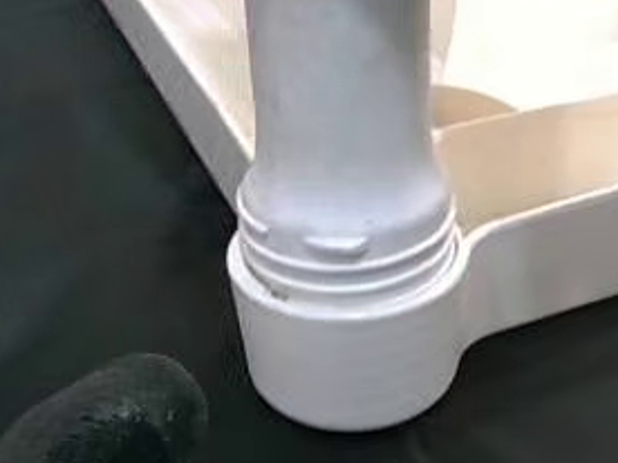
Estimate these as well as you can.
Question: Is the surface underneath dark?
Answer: Yes, it's dark.

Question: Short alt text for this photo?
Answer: White plastic post in a round corner socket

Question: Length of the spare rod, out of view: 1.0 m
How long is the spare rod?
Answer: 1.0 m

Question: depth from camera for the spot at pixel column 189, row 437
Answer: About 96 millimetres.

Question: For this image, determine the depth of the spot at pixel column 328, row 95.
Answer: About 184 millimetres.

Question: Tell me if the spot at pixel column 310, row 240 is farther away than the spot at pixel column 146, row 200. Return a boolean.
Answer: False

Question: Determine whether the socket at pixel column 348, row 334 is positioned at a distance of less than 400 millimetres from the camera. Return a boolean.
Answer: True

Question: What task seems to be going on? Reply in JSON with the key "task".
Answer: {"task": "fitting a post into a round corner socket"}

